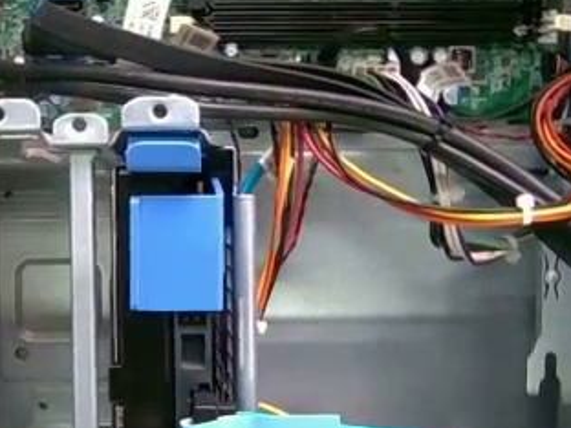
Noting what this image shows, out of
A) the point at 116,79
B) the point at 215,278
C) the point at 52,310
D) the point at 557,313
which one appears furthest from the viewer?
the point at 52,310

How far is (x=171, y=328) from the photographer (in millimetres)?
165

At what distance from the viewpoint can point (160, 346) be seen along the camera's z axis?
163 millimetres

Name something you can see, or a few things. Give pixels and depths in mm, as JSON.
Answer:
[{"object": "disk", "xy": [172, 331], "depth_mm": 165}, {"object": "metal drive cage", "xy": [24, 313], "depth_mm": 301}]

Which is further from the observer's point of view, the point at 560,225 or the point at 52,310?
the point at 52,310

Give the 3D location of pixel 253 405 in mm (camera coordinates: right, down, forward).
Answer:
(-8, 46, 174)

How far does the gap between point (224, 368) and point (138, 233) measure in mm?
39

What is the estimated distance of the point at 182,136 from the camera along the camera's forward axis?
0.162m

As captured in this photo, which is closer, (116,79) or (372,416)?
(116,79)

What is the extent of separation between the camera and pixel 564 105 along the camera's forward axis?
1.010 feet

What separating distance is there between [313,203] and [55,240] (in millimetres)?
114

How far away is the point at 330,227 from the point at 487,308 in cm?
8.0

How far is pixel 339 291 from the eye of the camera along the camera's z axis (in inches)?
12.92

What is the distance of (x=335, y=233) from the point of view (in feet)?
1.075

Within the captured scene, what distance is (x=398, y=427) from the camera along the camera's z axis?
333mm

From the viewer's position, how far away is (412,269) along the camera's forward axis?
1.095 feet

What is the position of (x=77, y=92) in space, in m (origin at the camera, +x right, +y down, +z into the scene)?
(-0.068, -0.040, 0.232)

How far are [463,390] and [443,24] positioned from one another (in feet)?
0.524
